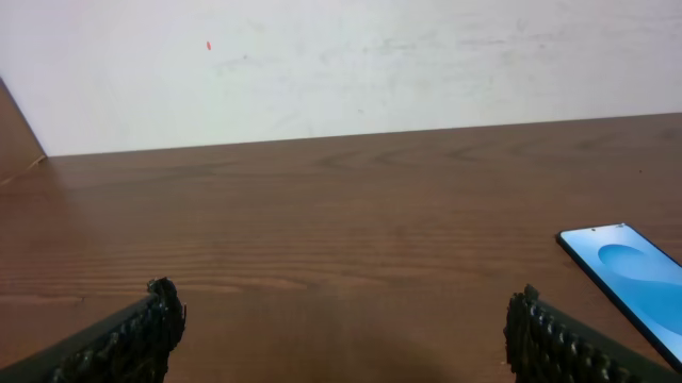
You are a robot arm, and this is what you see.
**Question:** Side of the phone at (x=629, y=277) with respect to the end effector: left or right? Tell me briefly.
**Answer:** The lateral correction needed for the phone at (x=629, y=277) is to the right.

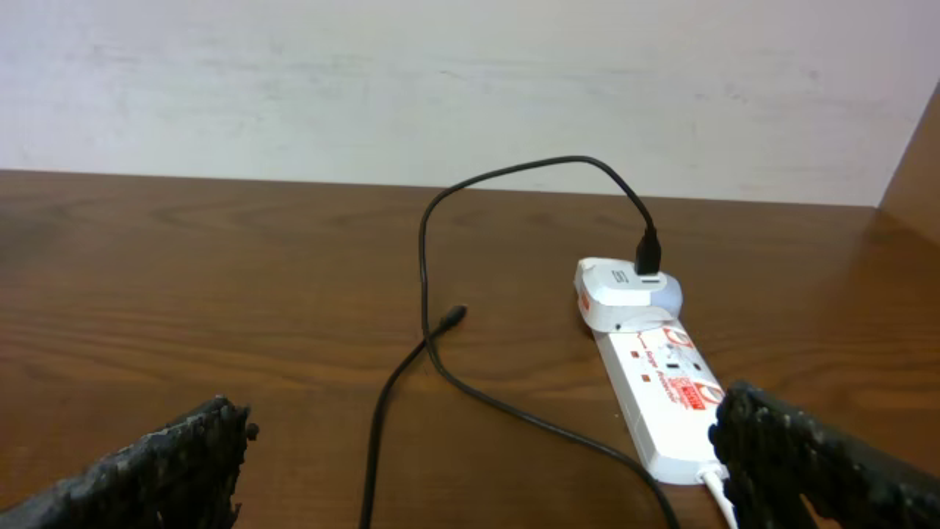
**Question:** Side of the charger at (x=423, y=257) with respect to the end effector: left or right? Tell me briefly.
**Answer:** The lateral correction needed for the charger at (x=423, y=257) is to the left.

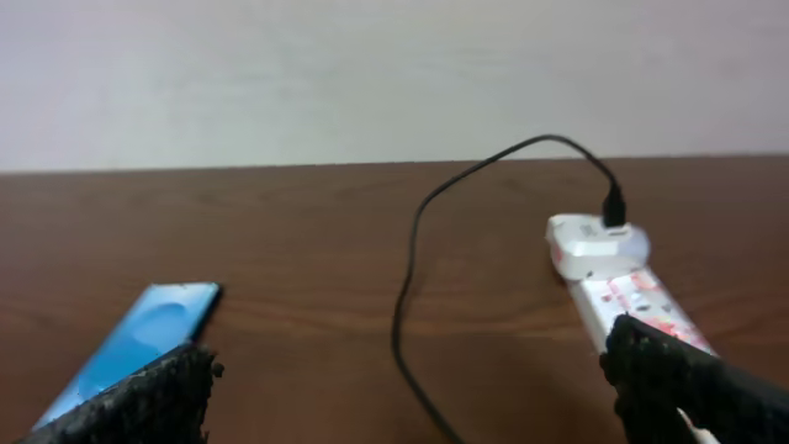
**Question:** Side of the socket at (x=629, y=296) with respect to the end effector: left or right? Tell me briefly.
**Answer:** The lateral correction needed for the socket at (x=629, y=296) is to the right.

